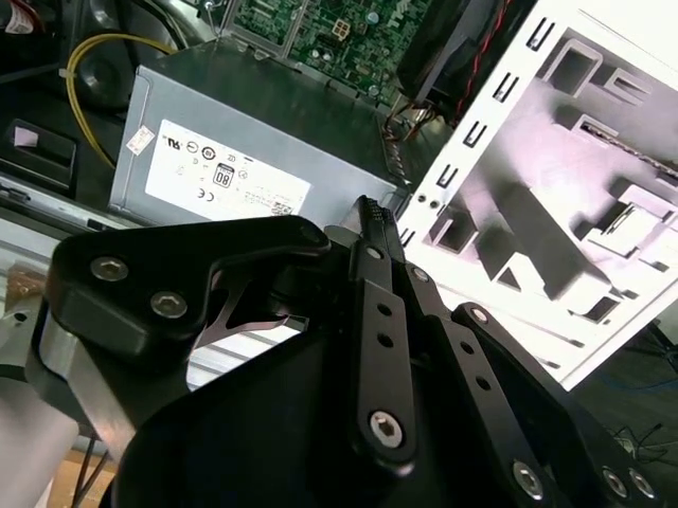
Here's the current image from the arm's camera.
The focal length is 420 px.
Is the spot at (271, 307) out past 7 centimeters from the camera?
Yes.
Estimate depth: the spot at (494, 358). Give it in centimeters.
10.6
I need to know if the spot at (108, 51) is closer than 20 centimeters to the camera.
No.
